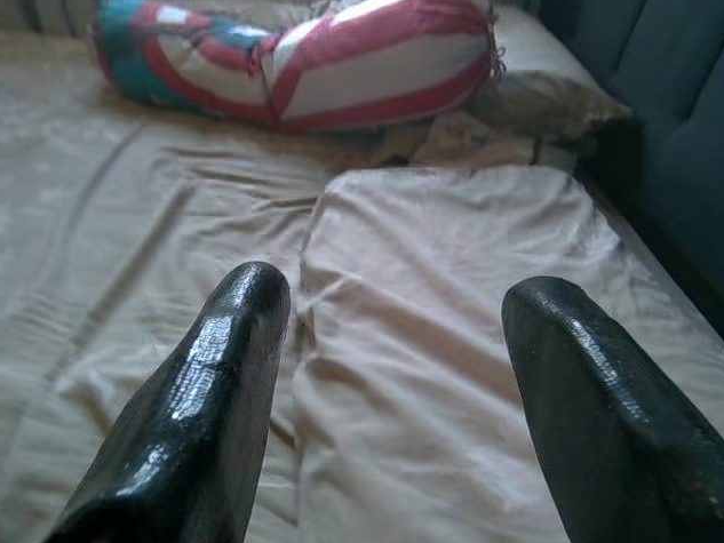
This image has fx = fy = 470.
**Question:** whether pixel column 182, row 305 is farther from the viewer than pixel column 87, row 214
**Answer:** no

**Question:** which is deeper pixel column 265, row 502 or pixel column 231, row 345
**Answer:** pixel column 265, row 502

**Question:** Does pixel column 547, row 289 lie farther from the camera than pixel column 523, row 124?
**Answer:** no

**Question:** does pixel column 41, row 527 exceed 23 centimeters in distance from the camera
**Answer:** yes

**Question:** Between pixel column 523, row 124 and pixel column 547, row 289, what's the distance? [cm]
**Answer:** 82.6 centimeters

